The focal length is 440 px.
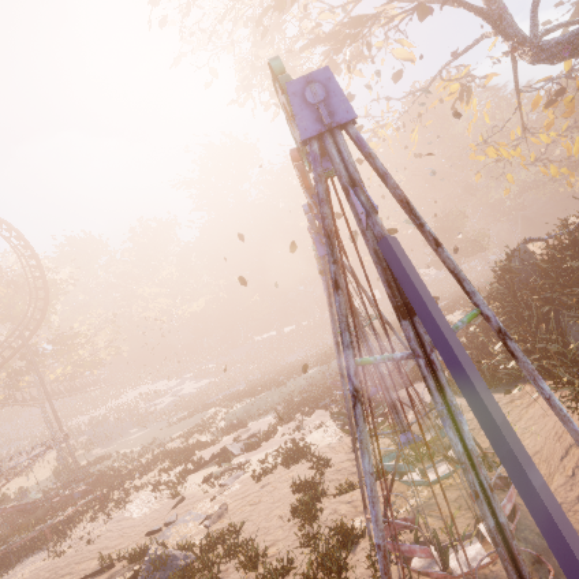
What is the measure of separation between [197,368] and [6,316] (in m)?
37.7

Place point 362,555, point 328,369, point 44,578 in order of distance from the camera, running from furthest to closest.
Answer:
point 328,369
point 44,578
point 362,555

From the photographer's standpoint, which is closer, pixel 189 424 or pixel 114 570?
pixel 114 570

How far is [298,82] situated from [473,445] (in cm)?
283

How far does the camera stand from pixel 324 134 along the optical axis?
3.14 metres

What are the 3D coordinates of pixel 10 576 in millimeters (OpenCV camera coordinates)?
(-10240, 10670, 16595)

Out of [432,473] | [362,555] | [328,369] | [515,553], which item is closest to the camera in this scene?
[515,553]

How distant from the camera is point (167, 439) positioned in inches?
1416

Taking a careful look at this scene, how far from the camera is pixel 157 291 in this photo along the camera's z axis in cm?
7299

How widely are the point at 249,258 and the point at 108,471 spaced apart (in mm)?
52859

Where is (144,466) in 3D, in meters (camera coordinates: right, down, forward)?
(-9.10, 11.28, 28.05)

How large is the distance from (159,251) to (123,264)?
6.23 meters

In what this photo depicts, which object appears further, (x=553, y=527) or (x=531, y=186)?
(x=531, y=186)

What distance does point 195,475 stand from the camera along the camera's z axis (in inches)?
837

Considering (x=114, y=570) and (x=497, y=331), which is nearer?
(x=497, y=331)

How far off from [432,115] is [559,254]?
53526 millimetres

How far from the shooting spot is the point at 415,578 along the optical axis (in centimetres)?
698

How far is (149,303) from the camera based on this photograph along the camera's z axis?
7591 cm

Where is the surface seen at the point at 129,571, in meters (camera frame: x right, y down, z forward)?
(-4.51, 8.03, 12.46)

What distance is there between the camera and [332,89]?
3137 millimetres

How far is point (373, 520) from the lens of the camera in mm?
2945

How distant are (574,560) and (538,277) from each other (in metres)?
14.9

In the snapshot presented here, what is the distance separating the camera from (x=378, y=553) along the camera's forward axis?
9.60 feet
